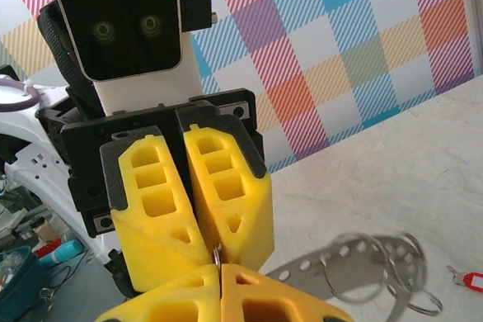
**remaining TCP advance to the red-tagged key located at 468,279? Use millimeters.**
around 192 millimeters

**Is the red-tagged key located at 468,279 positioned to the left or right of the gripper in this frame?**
right

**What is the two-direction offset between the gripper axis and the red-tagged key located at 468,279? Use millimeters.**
right: 275 millimeters; down: 199 millimeters

